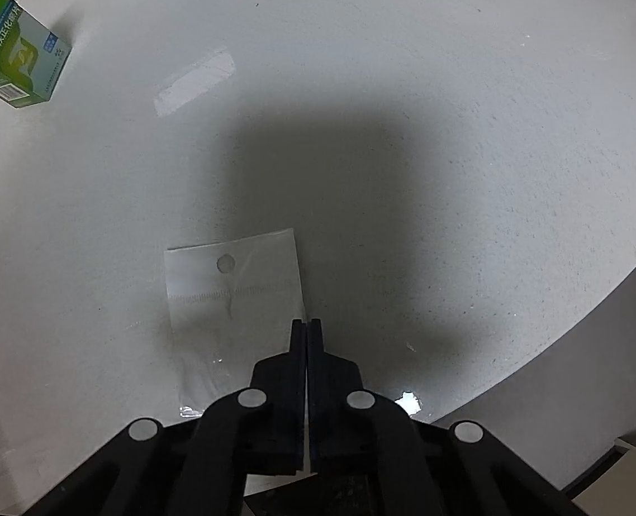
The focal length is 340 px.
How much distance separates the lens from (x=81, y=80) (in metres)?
0.166

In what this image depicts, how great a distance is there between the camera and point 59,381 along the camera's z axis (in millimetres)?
149

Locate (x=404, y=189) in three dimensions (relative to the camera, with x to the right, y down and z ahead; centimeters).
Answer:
(3.7, -2.9, 14.1)

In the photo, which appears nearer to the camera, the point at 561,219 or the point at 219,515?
the point at 219,515

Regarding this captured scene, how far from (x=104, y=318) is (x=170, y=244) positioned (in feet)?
0.179

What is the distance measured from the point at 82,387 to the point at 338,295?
0.149 m

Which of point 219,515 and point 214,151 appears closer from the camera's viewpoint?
point 219,515

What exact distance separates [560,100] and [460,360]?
0.476 ft

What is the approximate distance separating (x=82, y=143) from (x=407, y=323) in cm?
19.9

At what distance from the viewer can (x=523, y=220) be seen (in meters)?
0.135

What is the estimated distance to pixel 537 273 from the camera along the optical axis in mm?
132

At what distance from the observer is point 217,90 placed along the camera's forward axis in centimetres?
15.4

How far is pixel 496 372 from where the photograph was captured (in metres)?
0.131

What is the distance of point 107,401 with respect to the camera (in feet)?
0.475

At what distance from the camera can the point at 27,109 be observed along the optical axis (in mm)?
171

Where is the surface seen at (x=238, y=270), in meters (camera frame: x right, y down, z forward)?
(-0.034, 0.005, 0.144)

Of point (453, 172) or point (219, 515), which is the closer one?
point (219, 515)
